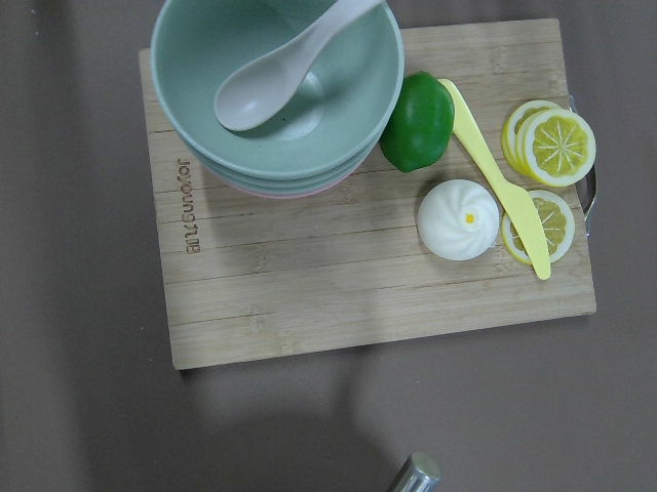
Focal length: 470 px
The cutting board seen at [369, 277] lies at roughly 36.0 centimeters from the camera.
The z-distance from the camera to the surface at [250, 388] is 36.4 centimeters.
Relative to the camera, the surface at [312, 255] sits at a depth of 35.7 centimeters.
The surface at [425, 295] sits 36.3 centimeters from the camera.
The distance between the camera and the surface at [207, 461] comes out to 36.0 centimeters.
The surface at [80, 83] sits 36.0 centimeters from the camera.
Going straight from the surface at [425, 295] to the cutting board seen at [369, 277] covers 4.6 centimeters.
The surface at [80, 83] and the surface at [250, 388] are 26.7 centimeters apart.
